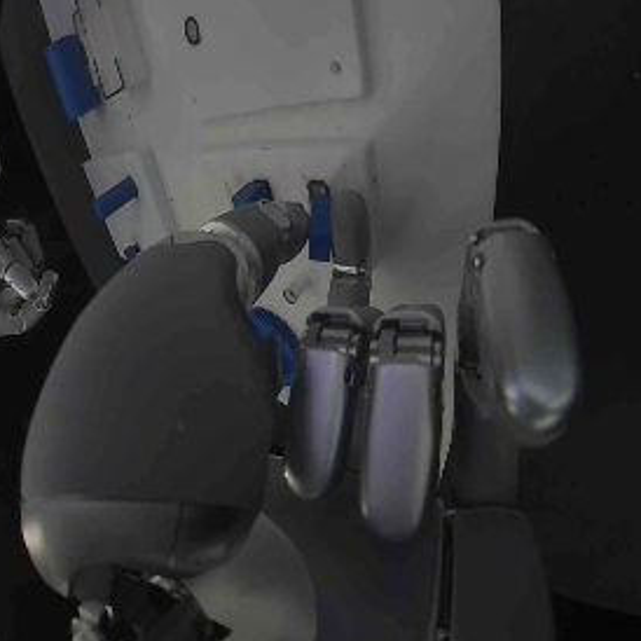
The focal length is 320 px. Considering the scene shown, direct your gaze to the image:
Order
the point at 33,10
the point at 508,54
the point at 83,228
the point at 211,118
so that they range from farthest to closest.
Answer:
the point at 83,228, the point at 33,10, the point at 211,118, the point at 508,54

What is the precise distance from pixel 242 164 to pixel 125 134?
15.0 cm

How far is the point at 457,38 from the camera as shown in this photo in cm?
8.6

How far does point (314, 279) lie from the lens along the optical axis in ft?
0.630

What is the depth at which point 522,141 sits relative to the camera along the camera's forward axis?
9.9 centimetres

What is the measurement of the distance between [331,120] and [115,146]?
0.757ft

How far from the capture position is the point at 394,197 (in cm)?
13.5

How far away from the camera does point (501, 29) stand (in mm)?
82

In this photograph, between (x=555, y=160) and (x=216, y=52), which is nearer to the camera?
(x=555, y=160)

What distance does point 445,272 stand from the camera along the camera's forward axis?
0.465ft

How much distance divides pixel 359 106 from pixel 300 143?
0.032m

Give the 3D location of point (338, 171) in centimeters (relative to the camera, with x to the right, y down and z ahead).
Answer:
(0.8, -5.2, 13.3)

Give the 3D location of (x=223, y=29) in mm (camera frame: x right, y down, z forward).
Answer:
(-43, -108, 116)

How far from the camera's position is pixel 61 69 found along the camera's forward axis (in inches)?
6.71

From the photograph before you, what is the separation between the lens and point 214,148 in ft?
0.553

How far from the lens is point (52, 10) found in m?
0.175

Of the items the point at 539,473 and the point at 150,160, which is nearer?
the point at 539,473

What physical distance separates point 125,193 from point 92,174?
10.3 cm

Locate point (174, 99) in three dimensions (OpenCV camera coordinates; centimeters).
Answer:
(-9.2, -11.3, 16.8)

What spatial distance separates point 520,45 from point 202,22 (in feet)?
0.458

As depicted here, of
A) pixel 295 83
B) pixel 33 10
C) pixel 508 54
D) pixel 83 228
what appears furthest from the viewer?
pixel 83 228

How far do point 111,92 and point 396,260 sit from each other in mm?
209

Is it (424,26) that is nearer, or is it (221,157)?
(424,26)
